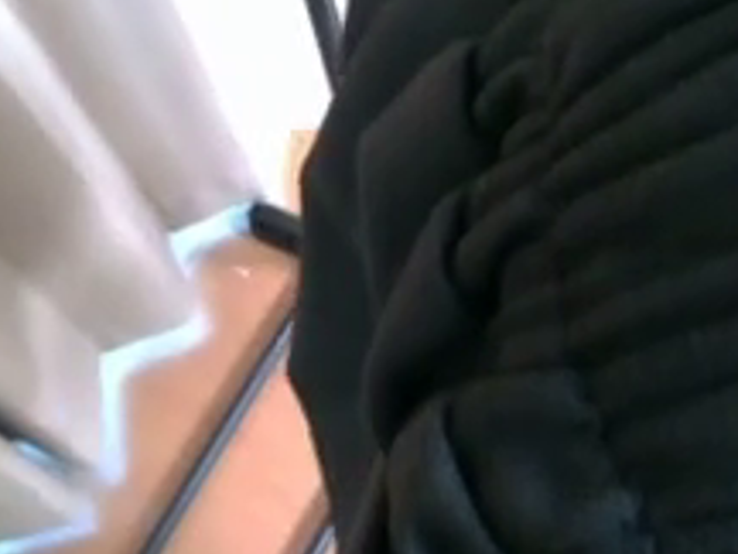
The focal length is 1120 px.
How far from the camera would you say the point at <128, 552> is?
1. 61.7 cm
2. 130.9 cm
2
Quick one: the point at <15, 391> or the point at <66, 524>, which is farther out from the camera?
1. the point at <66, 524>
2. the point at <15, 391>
1
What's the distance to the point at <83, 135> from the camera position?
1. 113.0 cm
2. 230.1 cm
1
